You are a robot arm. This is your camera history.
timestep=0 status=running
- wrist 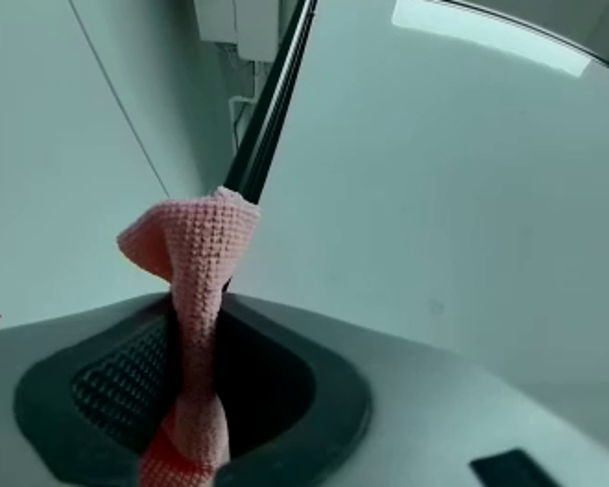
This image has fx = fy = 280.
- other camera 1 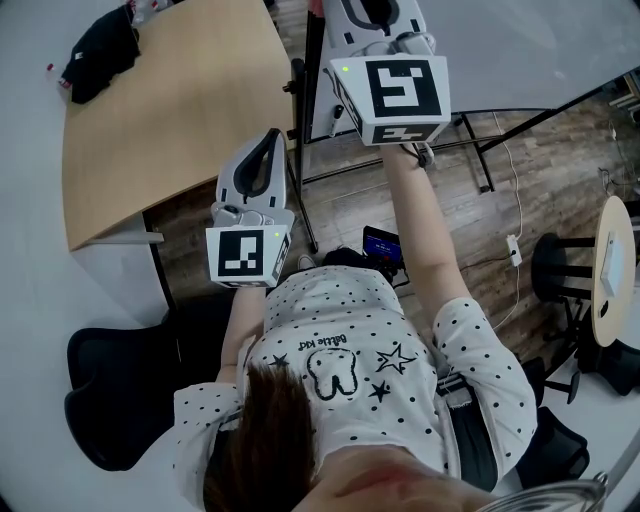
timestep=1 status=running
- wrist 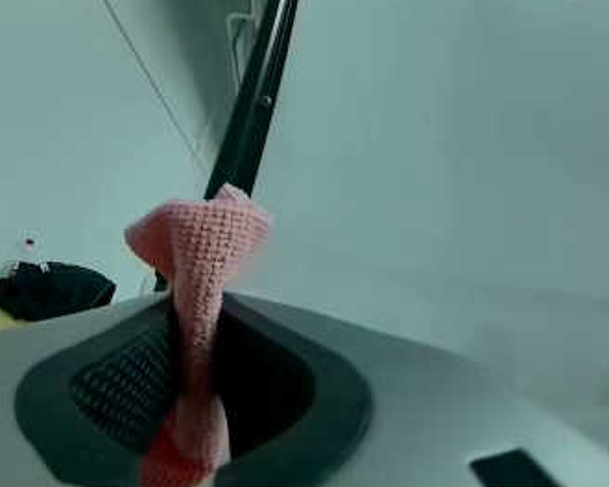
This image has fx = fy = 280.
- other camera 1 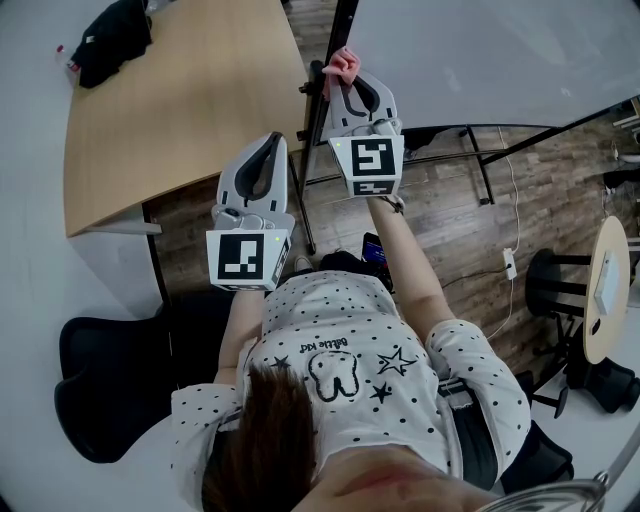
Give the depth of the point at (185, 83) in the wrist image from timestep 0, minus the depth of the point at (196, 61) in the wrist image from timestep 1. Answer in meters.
-0.26
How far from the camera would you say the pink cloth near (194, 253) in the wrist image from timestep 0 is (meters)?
0.09
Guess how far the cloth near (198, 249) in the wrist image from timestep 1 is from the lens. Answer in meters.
0.09
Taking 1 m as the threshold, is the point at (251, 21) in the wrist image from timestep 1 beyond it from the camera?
yep
